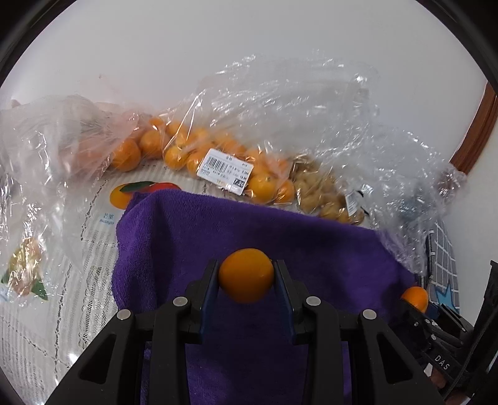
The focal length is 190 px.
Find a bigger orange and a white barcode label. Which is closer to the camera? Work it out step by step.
Bigger orange: pixel (246, 274), depth ≈ 10.0 cm
White barcode label: pixel (222, 169), depth ≈ 21.2 cm
Comparison: 10.0 < 21.2
Answer: bigger orange
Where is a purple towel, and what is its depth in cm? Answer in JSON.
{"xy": [170, 232], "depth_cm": 15.2}
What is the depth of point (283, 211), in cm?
18.1
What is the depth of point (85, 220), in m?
0.144
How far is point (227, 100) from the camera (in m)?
0.203
